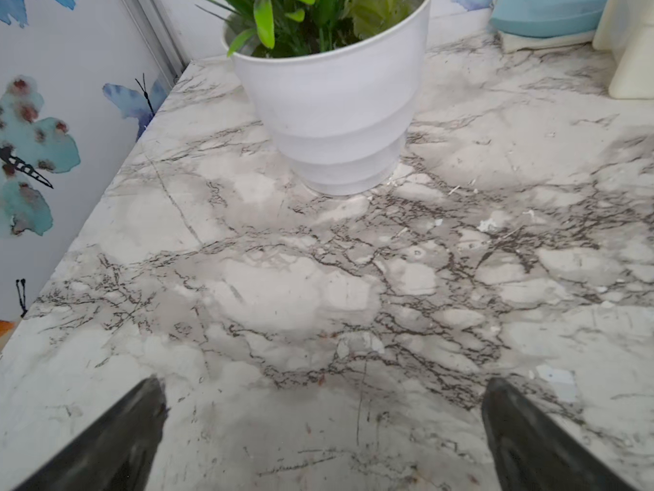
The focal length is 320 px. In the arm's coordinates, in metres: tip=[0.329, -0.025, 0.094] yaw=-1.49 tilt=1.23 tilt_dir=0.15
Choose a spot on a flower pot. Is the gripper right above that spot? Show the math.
Flower pot: pixel (332, 101)
Going straight down, the gripper lands at: (348, 447)
Gap right in the image: about 0.011 m (measured in the arm's xy plane; from this camera angle, the point appears left of the landing spot)
Gap up in the image: about 0.133 m
Image right, in the arm's axes = (cos(yaw), sin(yaw)) = (cos(-1.49), sin(-1.49)) = (0.081, -0.997)
Image up, in the arm's axes = (-sin(yaw), cos(yaw)) = (0.997, 0.081)
Move = gap right * image right + gap up * image up = 0.011 * (0.081, -0.997) + 0.133 * (0.997, 0.081) = (0.133, 0.000) m
Goal = tip + move = (0.329, -0.025) + (0.133, 0.000) = (0.462, -0.025) m
Distance to move = sqrt(0.133^2 + 0.000^2) = 0.133 m
Lined up (within 0.02 m)? 0.133 >= 0.02, so no
